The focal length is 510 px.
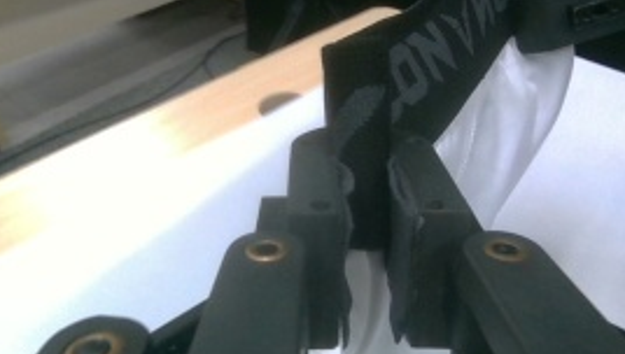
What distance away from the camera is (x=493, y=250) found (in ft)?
0.235

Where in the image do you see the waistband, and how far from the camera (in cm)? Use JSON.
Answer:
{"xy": [444, 36], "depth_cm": 14.6}

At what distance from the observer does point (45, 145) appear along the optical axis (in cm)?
142.2

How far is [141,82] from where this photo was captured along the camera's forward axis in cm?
168.0

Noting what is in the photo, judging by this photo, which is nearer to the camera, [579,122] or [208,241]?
[208,241]

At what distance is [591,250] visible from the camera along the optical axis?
320 millimetres

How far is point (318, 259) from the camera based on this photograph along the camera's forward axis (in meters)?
0.079

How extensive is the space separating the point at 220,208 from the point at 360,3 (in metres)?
1.257

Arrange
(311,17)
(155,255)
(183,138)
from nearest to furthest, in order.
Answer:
(155,255), (183,138), (311,17)

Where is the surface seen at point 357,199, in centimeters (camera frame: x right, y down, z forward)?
(0.9, 0.4, 9.8)

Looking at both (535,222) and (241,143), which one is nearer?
(535,222)

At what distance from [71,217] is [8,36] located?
117.3 centimetres

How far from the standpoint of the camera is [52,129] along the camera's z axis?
1.482m

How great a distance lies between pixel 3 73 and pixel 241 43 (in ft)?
2.729

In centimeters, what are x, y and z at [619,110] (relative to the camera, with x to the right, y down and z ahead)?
(26.5, -5.8, 43.4)

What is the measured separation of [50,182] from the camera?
1.264 feet

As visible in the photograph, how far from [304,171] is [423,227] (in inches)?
0.98

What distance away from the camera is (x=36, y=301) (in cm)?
28.4
